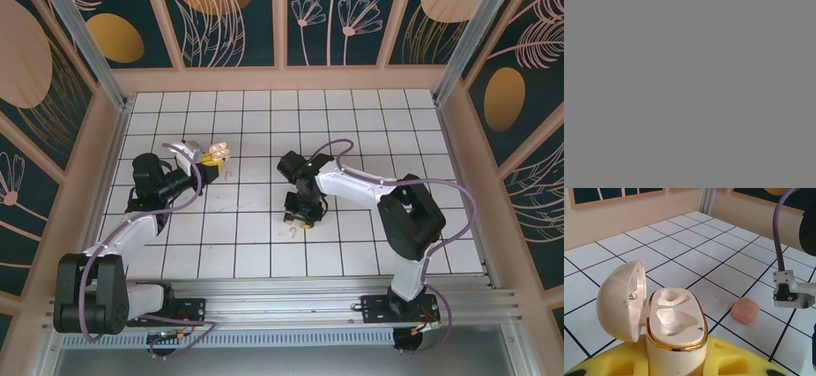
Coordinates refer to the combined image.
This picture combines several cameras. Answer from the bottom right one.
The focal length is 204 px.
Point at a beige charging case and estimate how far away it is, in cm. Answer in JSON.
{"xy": [675, 320], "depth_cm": 8.0}
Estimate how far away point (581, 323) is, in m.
0.340
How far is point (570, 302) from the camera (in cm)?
37.6
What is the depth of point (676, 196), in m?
0.748
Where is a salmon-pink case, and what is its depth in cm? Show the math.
Location: (745, 310)
Edges: (734, 304), (755, 317)
Apparent size = sqrt((755 - 734)^2 + (317 - 304)^2) = 25 px
True size ≈ 4.5 cm
Depth = focal length * true size / apparent size = 204 * 4.5 / 25 = 36.7 cm
